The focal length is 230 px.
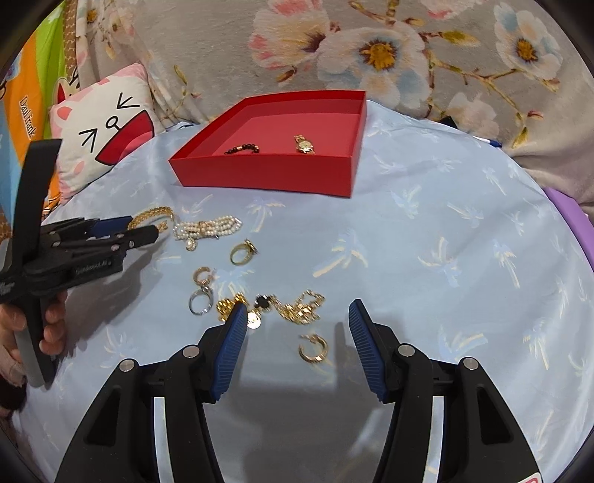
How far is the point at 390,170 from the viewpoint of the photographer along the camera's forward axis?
263 mm

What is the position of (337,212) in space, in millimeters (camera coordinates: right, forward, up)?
(38, 222, 36)

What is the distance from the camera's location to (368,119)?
332mm

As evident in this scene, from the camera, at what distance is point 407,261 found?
0.175 m

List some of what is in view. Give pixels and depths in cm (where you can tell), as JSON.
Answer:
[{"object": "gold chain necklace", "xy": [293, 307]}, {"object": "gold hoop earring", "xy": [314, 347]}, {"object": "box", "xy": [267, 173], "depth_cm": 23.6}]

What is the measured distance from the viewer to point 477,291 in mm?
145

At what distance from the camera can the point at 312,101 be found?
362 millimetres

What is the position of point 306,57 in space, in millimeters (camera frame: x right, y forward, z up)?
(17, 338, 381)

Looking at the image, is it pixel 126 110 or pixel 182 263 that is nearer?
pixel 182 263

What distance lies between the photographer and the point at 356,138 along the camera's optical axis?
0.722ft

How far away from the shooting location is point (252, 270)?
0.182 meters

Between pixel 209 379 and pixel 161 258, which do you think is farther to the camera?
pixel 161 258

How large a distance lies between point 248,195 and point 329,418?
232mm

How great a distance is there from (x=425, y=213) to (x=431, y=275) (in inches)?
3.28

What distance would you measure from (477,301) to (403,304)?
0.069 metres

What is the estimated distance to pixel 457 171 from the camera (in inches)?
9.65

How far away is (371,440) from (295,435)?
0.043 metres

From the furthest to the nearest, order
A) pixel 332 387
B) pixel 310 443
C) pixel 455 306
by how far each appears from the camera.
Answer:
pixel 455 306 → pixel 332 387 → pixel 310 443
